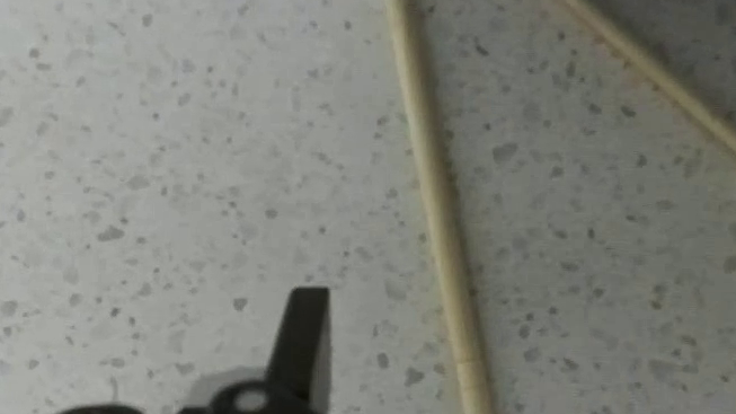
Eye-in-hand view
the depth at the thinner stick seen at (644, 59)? Roughly 190mm.
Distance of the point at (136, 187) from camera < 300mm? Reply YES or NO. YES.
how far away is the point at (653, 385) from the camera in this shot Close to 189mm.
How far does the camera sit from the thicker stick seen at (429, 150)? It's roughly 195mm from the lens.
